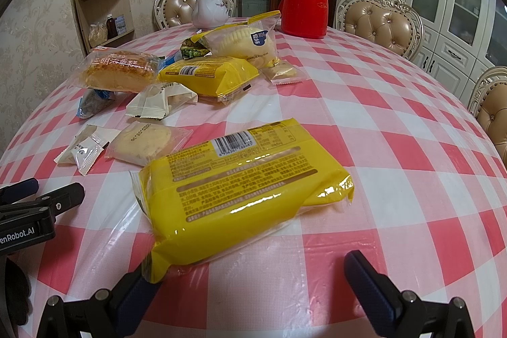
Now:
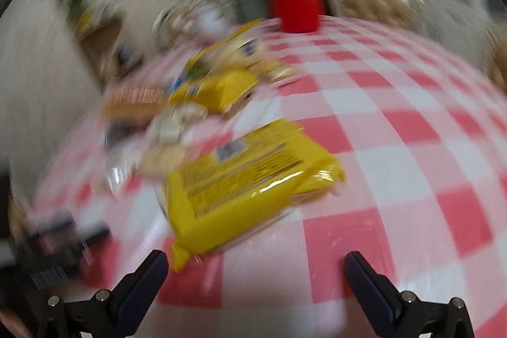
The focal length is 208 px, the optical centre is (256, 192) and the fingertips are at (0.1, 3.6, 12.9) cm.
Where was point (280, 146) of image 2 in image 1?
[293, 149]
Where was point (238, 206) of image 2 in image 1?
[241, 212]
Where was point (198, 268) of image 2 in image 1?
[179, 279]
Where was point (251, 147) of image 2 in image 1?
[259, 144]
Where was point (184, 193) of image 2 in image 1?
[173, 187]
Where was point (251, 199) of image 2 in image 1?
[258, 206]
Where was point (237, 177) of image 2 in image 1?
[242, 177]
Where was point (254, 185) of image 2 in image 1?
[263, 190]
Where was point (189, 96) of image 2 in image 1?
[183, 75]
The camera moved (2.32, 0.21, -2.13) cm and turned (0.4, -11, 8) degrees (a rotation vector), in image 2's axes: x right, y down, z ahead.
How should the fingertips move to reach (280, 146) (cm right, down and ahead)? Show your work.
In image 1: (293, 149)
Lens distortion: small
Corrected for the turn = (293, 149) rotated by (-0.4, 11, -8) degrees = (329, 140)
Disparity in x = 329 - 280 = 49 px
Pixels from centre = 329 - 256 = 73 px
Depth = (focal length * move right - pixels from centre * move ahead) / disparity = (208 * 2.32 - 73 * (-2.13)) / 49 = (482.56 - (-155.49)) / 49 = 638.05 / 49 = 13.0 cm
Right of the camera: about 1.6 cm
Down from the camera: about -3.0 cm
From the fingertips = (right, down, depth) - fingertips = (1.6, -3.0, 13.0) - (0.1, 3.6, 12.9) = (1.5, -6.6, 0.1) cm
If I closed now, would that point be between the fingertips? no
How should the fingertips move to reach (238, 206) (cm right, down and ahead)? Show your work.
In image 1: (241, 212)
Lens distortion: small
Corrected for the turn = (241, 212) rotated by (-0.4, 11, -8) degrees = (284, 213)
Disparity in x = 284 - 238 = 46 px
Pixels from centre = 284 - 256 = 28 px
Depth = (focal length * move right - pixels from centre * move ahead) / disparity = (208 * 2.32 - 28 * (-2.13)) / 46 = (482.56 - (-59.64)) / 46 = 542.2 / 46 = 11.8 cm
Right of the camera = (x - centre x) * depth / focal length = (238 - 256) * 11.8 / 208 = -1.0 cm
Down from the camera = (y - centre y) * depth / focal length = (206 - 192) * 11.8 / 208 = 0.8 cm
From the fingertips = (right, down, depth) - fingertips = (-1.0, 0.8, 11.8) - (0.1, 3.6, 12.9) = (-1.1, -2.8, -1.1) cm
If I closed now, would that point be between the fingertips? no
